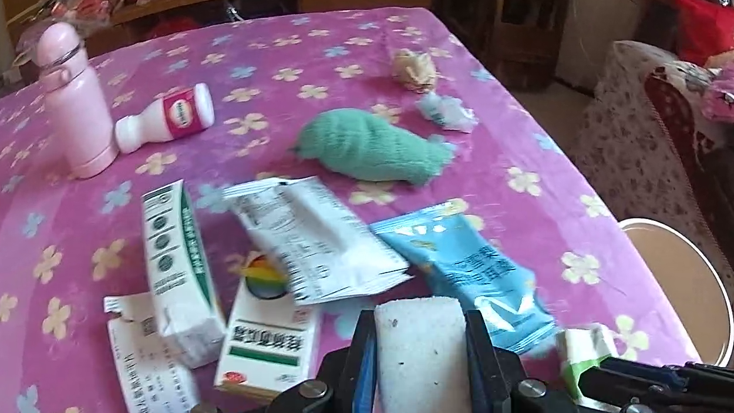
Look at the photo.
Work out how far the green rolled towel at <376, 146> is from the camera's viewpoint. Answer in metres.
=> 0.286m
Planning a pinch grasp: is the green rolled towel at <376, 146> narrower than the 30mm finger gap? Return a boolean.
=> False
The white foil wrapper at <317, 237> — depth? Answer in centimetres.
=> 21.3cm
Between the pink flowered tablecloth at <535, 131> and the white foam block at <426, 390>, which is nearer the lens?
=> The white foam block
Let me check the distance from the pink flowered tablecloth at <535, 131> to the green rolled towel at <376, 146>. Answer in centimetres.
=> 22.4cm
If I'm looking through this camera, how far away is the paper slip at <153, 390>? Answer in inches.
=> 5.9in
